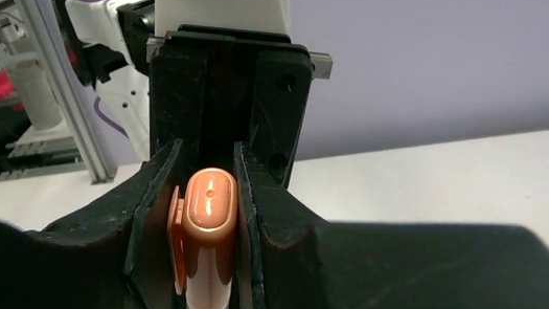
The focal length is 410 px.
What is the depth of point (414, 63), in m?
0.730
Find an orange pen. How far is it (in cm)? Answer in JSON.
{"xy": [201, 219], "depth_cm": 9.8}
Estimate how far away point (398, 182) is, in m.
0.669
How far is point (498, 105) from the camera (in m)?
0.765
